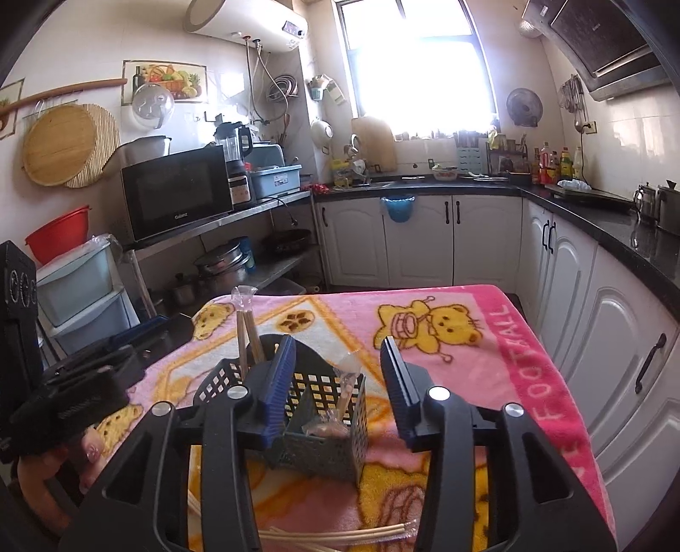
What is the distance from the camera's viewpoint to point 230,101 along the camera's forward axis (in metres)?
1.296

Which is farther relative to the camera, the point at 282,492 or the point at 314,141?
the point at 314,141

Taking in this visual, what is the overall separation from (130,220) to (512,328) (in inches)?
41.96

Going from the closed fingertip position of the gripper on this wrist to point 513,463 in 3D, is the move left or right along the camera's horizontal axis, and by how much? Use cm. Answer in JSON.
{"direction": "right", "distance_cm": 4.4}

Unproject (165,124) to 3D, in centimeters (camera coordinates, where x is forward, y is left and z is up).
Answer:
(94.6, 88.0, 79.8)

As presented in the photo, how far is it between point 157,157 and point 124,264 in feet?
1.279

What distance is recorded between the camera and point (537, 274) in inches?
36.66

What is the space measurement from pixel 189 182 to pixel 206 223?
0.179 metres

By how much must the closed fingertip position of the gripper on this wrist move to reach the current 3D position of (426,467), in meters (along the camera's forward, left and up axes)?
(0.099, -0.100, -0.179)

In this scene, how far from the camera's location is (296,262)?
1.460 meters

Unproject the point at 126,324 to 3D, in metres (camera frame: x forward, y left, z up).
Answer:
(0.660, 0.711, -0.153)

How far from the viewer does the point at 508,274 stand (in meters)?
1.294

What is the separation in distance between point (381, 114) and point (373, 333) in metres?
1.935

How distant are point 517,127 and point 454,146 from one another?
53.7 centimetres

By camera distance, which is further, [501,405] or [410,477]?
[501,405]

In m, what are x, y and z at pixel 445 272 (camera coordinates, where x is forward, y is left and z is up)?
(1.468, -0.647, 0.039)

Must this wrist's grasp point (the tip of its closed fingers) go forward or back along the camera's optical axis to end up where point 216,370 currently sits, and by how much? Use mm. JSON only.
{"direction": "forward", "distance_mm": 140}

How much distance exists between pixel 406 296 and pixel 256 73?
5.895ft

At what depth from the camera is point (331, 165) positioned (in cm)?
195.8

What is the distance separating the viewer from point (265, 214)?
5.673ft

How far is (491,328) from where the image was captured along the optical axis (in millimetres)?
432

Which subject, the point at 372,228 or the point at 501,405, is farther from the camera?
the point at 372,228

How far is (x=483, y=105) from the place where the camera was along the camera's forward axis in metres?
1.407

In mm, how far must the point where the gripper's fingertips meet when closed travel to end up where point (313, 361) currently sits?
129

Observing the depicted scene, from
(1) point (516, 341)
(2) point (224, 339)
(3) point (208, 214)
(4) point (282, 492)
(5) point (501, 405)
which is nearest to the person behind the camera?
(4) point (282, 492)

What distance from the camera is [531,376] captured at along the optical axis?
300 millimetres

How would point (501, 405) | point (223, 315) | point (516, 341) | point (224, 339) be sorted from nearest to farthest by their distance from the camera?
point (501, 405), point (516, 341), point (224, 339), point (223, 315)
